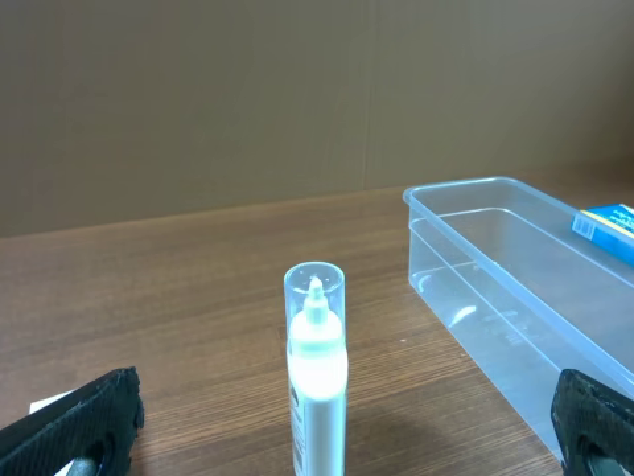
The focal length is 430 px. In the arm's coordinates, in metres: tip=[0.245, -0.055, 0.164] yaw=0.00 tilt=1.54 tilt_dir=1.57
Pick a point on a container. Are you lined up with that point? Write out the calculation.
Container: pixel (543, 304)
Where the gripper would land if lowered vertically: below the picture
Error right in the picture ~ 0.116 m
Error up in the picture ~ 0.136 m
Picture right, in the arm's axes = (cos(yaw), sin(yaw)) = (cos(0.00), sin(0.00)) = (1.000, 0.000)
Picture up, in the arm's axes = (-sin(yaw), cos(yaw)) = (0.000, 1.000)
Move = error right * picture right + error up * picture up = 0.116 * (1.000, 0.000) + 0.136 * (0.000, 1.000) = (0.116, 0.136) m
Goal = tip + move = (0.245, -0.055) + (0.116, 0.136) = (0.361, 0.081) m
Length of the move = sqrt(0.116**2 + 0.136**2) = 0.179 m
Lined up (within 0.02 m)? 0.179 >= 0.02, so no
